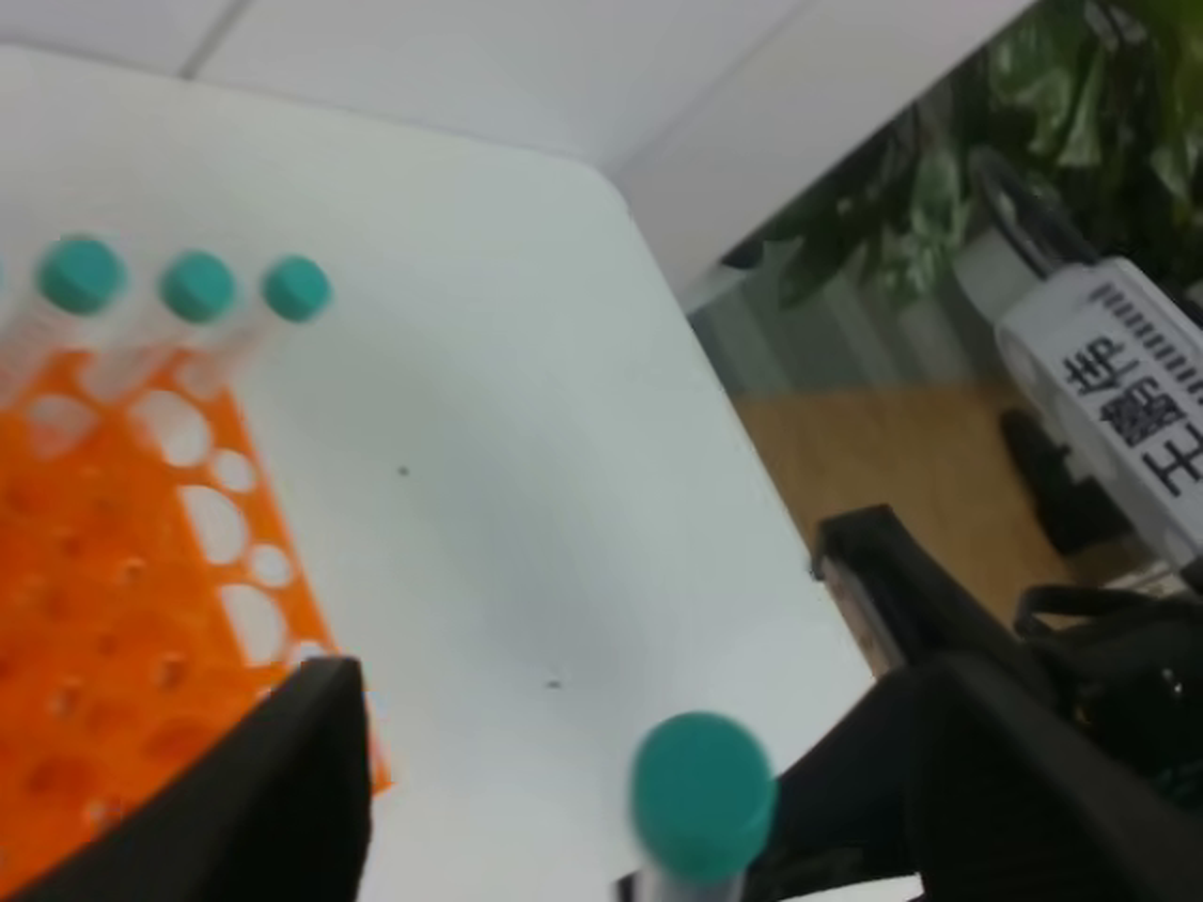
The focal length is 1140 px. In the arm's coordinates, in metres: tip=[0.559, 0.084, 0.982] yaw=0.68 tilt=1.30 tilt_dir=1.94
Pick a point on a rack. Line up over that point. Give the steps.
Rack: at (130, 600)
Spot straight below the gripper: below the picture
Error right in the picture ≈ 0.032 m
Error up in the picture ≈ 0.159 m
Picture right, in the arm's axes = (cos(yaw), sin(yaw)) = (cos(0.68), sin(0.68)) = (0.778, 0.629)
Picture up, in the arm's axes = (-sin(yaw), cos(yaw)) = (-0.629, 0.778)
Move = error right * picture right + error up * picture up = 0.032 * (0.778, 0.629) + 0.159 * (-0.629, 0.778) = (-0.075, 0.144) m
Target = tip + move = (0.559, 0.084) + (-0.075, 0.144) = (0.484, 0.228) m
Distance to move = sqrt((-0.075)^2 + 0.144^2) = 0.162 m
Lined up already (within 0.02 m)? 0.162 >= 0.02, so no
